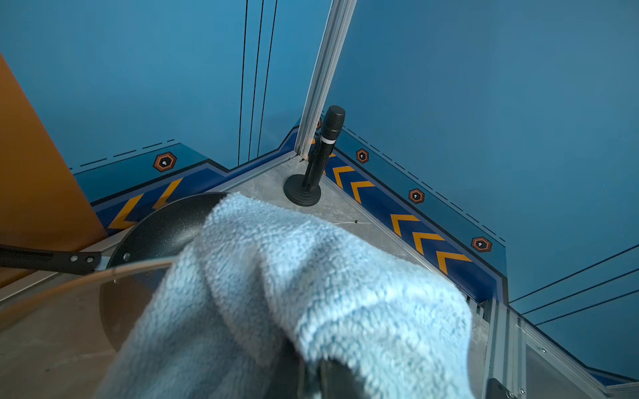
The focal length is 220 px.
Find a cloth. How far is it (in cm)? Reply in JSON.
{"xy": [277, 276], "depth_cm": 8.2}
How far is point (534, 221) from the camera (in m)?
0.504
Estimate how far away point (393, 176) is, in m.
0.679
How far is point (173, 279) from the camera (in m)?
0.103
